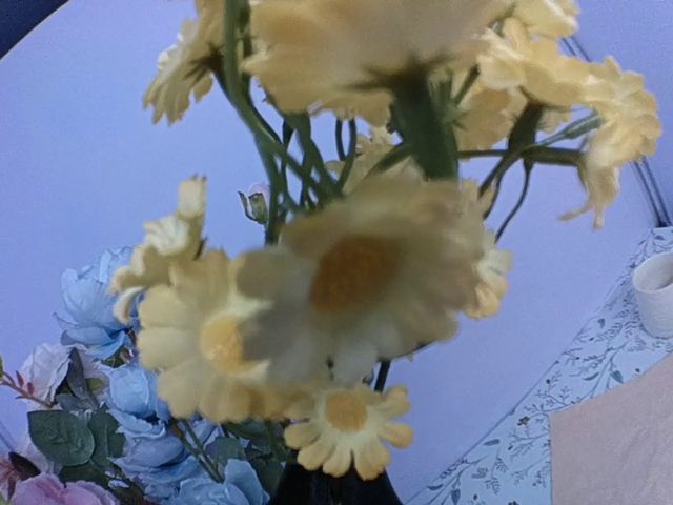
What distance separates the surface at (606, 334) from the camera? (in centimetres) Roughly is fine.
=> 45
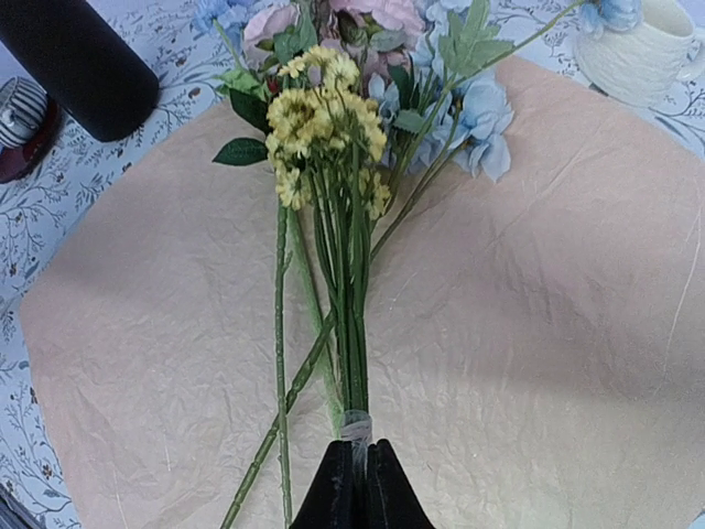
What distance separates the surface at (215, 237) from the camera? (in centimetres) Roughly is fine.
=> 27
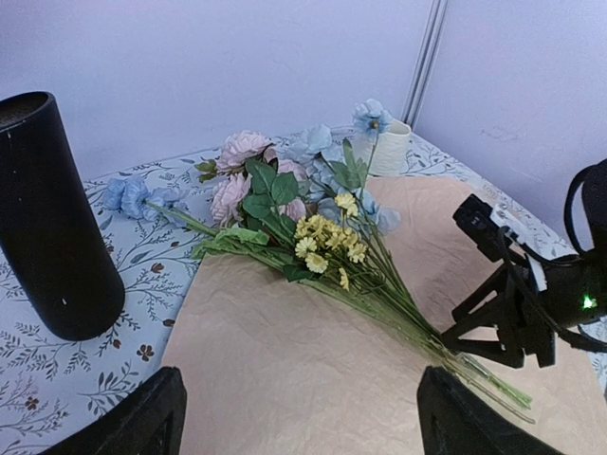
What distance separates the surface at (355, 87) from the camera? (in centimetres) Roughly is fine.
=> 66
